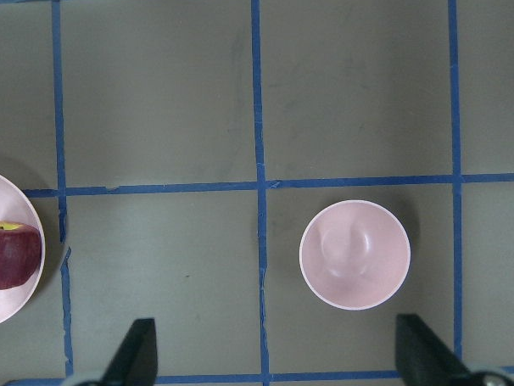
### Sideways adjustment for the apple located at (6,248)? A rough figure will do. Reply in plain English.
Best guess: 26 centimeters to the left.

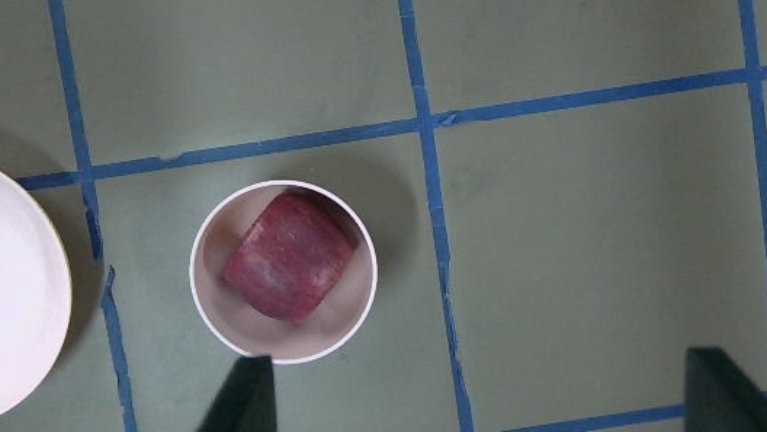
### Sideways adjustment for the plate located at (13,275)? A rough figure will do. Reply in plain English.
Best guess: 31 centimeters to the left.

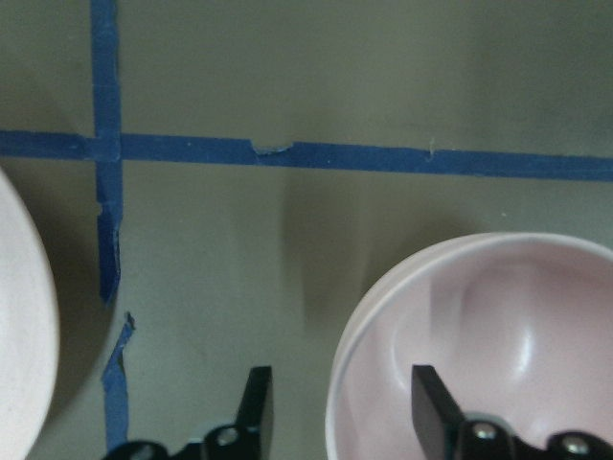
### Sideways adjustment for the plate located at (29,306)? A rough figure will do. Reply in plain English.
Best guess: 11 centimeters to the left.

